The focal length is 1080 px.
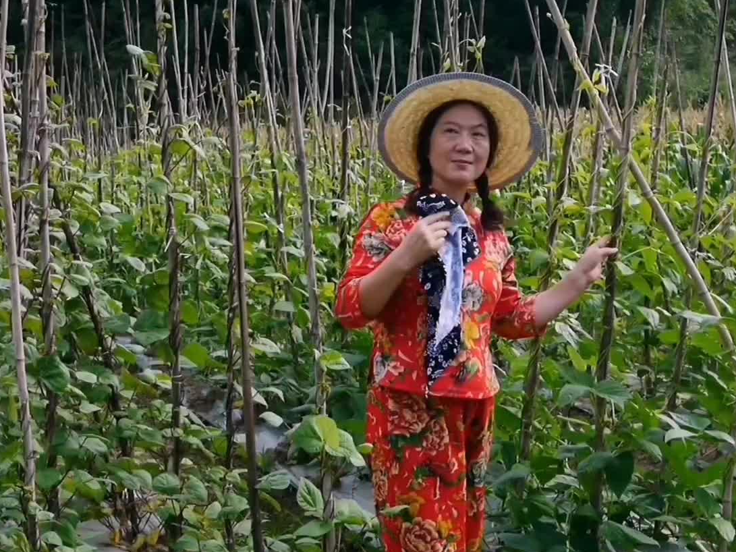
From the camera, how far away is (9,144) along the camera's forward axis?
2429mm

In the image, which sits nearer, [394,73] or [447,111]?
[447,111]

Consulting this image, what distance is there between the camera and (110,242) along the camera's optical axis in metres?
3.80

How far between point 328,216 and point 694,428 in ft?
6.65

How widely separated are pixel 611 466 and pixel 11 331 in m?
1.30

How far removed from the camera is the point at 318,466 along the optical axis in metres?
3.04

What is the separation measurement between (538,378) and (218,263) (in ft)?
3.85

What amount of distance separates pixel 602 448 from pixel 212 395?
170cm

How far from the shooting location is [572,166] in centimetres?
380

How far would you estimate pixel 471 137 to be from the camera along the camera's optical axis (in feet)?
6.55

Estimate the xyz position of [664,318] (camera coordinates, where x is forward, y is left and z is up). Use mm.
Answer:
(3182, -877, -125)

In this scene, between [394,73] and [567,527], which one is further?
[394,73]

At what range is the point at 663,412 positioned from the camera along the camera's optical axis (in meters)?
2.26

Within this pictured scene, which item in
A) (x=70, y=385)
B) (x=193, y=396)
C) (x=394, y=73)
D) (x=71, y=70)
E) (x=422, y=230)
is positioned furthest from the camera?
(x=71, y=70)

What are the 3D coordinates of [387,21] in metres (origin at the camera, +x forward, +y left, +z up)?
(13.17, -0.24, 3.11)

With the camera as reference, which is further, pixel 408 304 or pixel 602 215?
pixel 602 215

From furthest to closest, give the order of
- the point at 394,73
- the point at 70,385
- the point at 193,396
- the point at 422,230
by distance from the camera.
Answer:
the point at 394,73, the point at 193,396, the point at 70,385, the point at 422,230

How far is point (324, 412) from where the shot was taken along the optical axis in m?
2.07

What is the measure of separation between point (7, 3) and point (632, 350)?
2087 millimetres

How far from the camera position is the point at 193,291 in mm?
3390

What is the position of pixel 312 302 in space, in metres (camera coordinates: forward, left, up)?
(2.07, 0.11, -0.05)

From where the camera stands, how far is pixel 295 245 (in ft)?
12.2

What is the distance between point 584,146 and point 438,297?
17.0 feet
